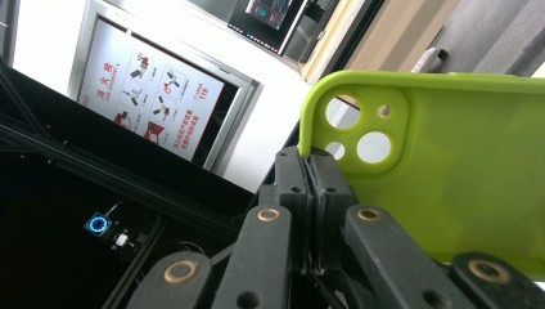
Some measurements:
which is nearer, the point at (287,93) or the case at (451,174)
The case at (451,174).
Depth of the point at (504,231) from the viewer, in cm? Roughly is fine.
10cm.
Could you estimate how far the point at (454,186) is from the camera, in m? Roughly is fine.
0.09m.
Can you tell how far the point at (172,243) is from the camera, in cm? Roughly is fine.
119cm.
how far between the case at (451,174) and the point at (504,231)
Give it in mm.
30mm.
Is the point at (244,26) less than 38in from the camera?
No.
